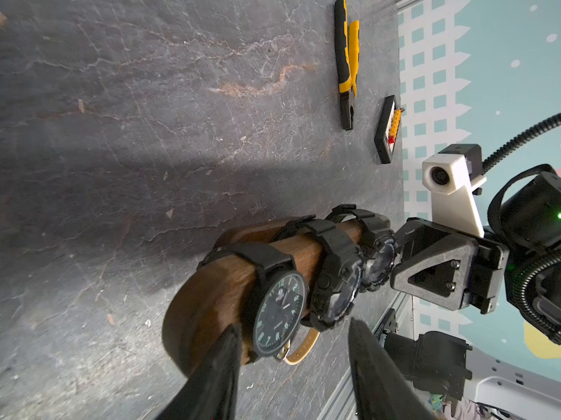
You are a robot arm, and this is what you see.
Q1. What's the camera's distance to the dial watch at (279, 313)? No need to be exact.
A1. around 5 inches

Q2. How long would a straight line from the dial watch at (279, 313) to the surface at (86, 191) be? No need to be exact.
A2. around 5 inches

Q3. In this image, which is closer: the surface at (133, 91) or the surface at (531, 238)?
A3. the surface at (133, 91)

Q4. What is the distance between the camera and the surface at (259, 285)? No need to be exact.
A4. around 4 inches

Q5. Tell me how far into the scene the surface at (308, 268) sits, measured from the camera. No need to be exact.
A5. around 6 inches

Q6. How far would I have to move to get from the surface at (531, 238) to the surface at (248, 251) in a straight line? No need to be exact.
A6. around 11 inches

